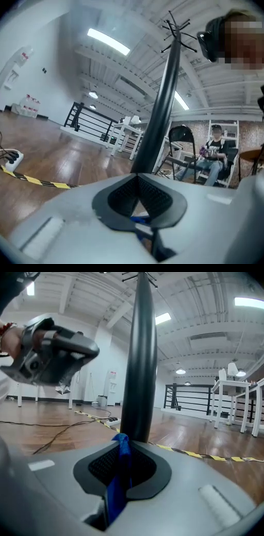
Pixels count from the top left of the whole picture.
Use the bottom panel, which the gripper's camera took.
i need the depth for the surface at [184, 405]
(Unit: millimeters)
5392mm.
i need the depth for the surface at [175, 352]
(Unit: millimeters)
3403mm.
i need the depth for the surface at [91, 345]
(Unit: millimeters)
103mm.
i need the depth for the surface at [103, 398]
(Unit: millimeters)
2013mm.
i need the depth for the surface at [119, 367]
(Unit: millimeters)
2749mm.
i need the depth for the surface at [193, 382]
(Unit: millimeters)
5628mm.
